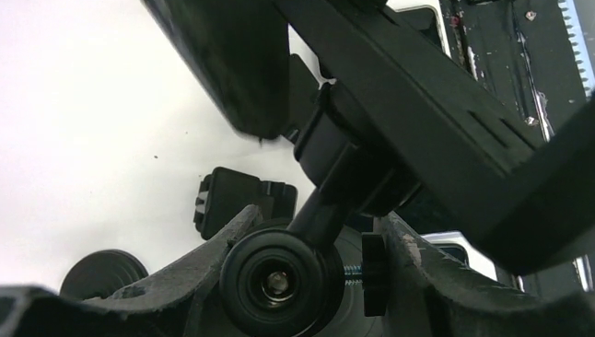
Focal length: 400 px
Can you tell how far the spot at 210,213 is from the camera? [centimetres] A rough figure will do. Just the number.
37
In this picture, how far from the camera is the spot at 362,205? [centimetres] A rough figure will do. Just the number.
11
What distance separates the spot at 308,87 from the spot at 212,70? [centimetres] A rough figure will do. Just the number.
34
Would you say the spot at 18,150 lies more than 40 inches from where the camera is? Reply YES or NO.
NO.
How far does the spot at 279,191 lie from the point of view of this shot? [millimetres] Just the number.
441
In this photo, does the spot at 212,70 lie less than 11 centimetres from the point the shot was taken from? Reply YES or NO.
YES.
